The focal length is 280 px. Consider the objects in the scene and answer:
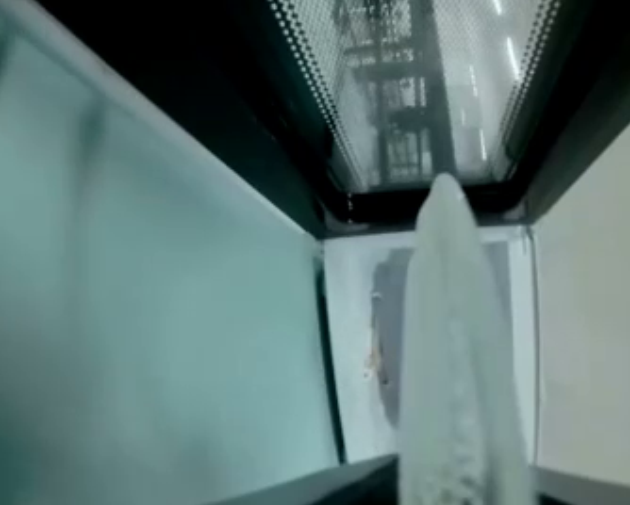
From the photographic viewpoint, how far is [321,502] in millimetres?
63

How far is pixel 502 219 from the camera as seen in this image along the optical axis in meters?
0.257

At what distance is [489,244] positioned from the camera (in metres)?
0.279

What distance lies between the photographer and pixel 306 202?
0.866ft

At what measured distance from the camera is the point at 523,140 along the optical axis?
182 millimetres
